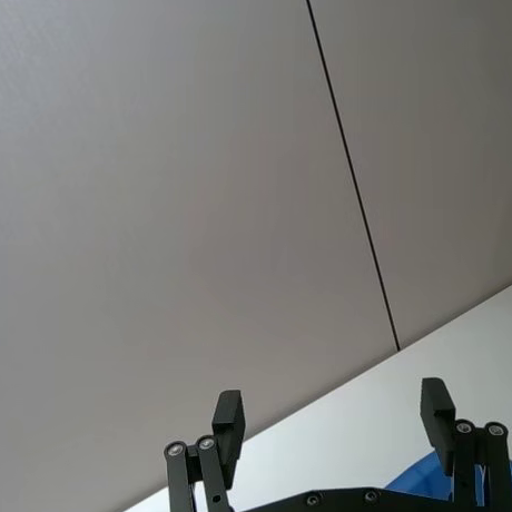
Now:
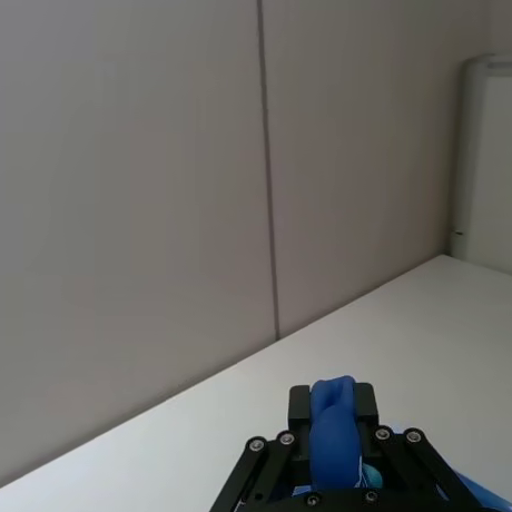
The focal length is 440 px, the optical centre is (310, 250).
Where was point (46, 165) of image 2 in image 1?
[162, 227]
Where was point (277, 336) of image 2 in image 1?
[398, 347]
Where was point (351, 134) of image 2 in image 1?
[441, 135]
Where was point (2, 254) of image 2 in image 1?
[143, 301]
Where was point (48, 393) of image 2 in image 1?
[193, 408]
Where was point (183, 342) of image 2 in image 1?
[301, 359]
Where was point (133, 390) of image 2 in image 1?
[262, 404]
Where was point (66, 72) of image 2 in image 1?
[165, 153]
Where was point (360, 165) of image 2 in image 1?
[459, 164]
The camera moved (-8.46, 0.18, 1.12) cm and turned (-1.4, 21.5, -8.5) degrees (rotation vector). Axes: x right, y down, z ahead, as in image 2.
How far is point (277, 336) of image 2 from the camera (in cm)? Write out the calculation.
In image 1: (398, 347)
Lens distortion: small
Without the rotation = (398, 347) rotated by (1.4, -21.5, 8.5) degrees = (217, 335)
Shift in x = 217 - 277 = -60 px
Pixels from centre = 217 - 310 = -93 px
Depth = (focal length * move right - pixels from centre * move ahead) / shift = (440 * (-8.46) - (-93) * 1.12) / (-60) = (-3722.4 - (-104.16)) / (-60) = -3618.24 / (-60) = 60.3 cm
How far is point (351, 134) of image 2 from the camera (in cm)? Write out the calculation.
In image 1: (441, 135)
Lens distortion: small
Without the rotation = (441, 135) rotated by (1.4, -21.5, 8.5) degrees = (289, 137)
Shift in x = 289 - 351 = -62 px
Pixels from centre = 289 - 310 = -21 px
Depth = (focal length * move right - pixels from centre * move ahead) / shift = (440 * (-8.46) - (-21) * 1.12) / (-62) = (-3722.4 - (-23.52)) / (-62) = -3698.88 / (-62) = 59.7 cm
